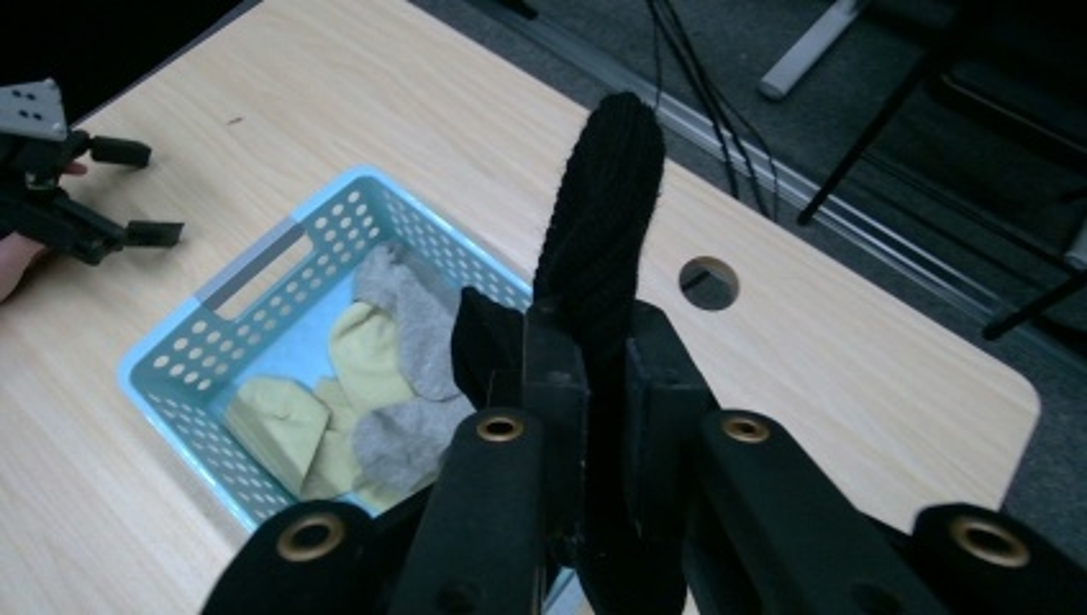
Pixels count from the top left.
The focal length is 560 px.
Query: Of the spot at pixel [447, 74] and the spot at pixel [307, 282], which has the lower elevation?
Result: the spot at pixel [447, 74]
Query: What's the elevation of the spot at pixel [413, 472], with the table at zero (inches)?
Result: 1.1 in
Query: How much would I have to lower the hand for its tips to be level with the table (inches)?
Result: 11.8 in
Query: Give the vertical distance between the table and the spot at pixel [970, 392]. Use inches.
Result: 0.0 in
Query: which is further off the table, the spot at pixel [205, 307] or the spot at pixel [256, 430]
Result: the spot at pixel [205, 307]
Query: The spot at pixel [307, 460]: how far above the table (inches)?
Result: 0.8 in
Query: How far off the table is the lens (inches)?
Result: 15.9 in
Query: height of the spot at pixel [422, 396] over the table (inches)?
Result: 0.7 in
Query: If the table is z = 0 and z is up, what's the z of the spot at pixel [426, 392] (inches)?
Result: 0.8 in
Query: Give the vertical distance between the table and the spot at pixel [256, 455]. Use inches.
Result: 0.6 in
